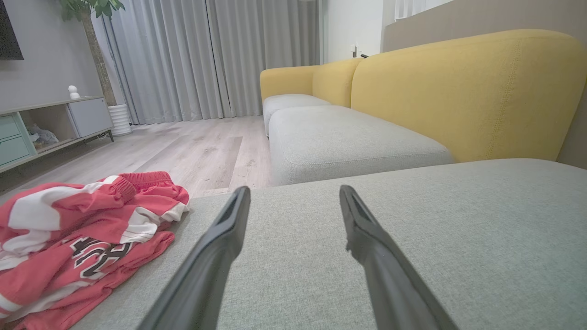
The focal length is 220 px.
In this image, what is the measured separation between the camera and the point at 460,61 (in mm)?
712

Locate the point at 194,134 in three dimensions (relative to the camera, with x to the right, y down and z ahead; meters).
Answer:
(-1.160, -0.481, 2.619)

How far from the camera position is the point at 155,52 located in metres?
3.108

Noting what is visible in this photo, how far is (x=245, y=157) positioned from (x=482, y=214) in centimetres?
159.0

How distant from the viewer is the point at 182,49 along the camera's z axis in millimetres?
3147

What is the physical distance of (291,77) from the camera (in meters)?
2.760

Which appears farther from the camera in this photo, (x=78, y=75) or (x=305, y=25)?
(x=305, y=25)

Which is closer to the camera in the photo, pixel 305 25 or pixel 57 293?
pixel 57 293

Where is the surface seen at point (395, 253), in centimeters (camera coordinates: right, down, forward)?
(3.1, 2.4, 6.9)

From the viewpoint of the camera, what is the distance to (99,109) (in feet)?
7.358

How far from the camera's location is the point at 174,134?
2.624 m

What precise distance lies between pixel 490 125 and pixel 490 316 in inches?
26.47

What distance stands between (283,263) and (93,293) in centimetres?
18.7

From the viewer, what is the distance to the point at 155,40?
3053mm

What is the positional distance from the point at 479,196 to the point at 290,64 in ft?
11.721

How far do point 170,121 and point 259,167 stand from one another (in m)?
2.673

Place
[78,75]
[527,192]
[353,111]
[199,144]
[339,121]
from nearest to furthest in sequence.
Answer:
[527,192], [339,121], [353,111], [199,144], [78,75]

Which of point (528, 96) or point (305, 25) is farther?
point (305, 25)

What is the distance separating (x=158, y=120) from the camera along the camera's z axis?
11.286ft

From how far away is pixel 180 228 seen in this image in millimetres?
322

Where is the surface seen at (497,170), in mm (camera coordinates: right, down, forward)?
(422, -10, 448)

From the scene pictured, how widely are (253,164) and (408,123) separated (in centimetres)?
103.1

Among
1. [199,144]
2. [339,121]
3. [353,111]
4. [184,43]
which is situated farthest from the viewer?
[184,43]
